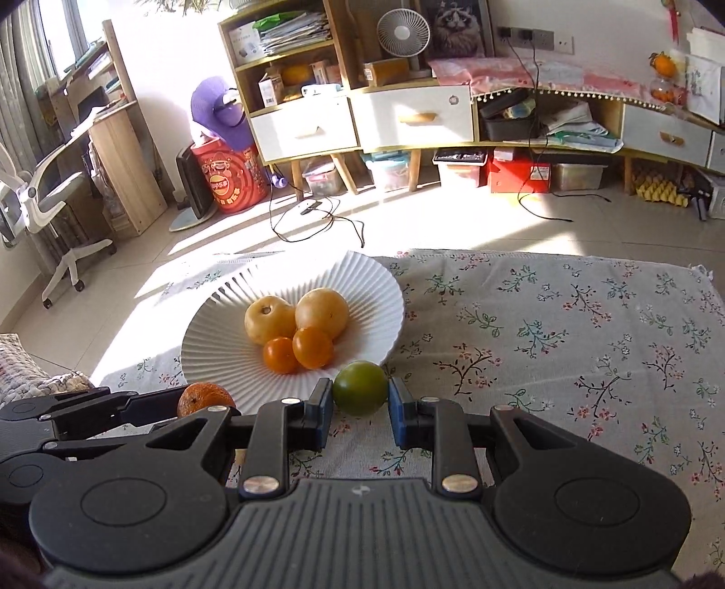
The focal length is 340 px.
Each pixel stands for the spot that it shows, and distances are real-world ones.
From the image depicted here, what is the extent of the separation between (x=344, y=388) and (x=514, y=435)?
76mm

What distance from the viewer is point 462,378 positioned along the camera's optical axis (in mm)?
252

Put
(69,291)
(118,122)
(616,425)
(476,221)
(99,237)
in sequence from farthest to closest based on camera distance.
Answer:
(99,237) → (69,291) → (118,122) → (476,221) → (616,425)

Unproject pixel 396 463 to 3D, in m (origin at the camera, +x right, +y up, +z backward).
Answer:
(0.025, -0.107, -0.215)

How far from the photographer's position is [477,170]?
1.04 metres

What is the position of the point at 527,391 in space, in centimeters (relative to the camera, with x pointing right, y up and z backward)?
(13.0, -6.4, -23.3)

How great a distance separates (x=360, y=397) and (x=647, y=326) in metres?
0.30

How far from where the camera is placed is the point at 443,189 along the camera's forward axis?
112.2 centimetres

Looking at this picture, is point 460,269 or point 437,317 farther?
point 460,269

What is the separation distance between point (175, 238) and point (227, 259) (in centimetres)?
110.6

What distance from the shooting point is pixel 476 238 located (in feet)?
2.95

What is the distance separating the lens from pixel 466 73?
2.598 ft

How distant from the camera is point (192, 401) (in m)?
0.17

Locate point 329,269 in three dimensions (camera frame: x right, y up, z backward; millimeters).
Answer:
(-30, 39, -346)

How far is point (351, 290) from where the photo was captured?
32.4 centimetres

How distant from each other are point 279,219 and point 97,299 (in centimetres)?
89.7

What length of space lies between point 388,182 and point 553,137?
605 millimetres

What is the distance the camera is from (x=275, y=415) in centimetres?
8.6

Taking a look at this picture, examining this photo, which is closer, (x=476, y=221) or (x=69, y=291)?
(x=476, y=221)

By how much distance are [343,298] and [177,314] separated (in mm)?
235

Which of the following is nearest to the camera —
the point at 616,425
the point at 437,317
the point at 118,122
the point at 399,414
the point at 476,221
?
the point at 399,414

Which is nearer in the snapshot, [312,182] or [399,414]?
[399,414]

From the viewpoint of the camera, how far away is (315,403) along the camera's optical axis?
0.343ft
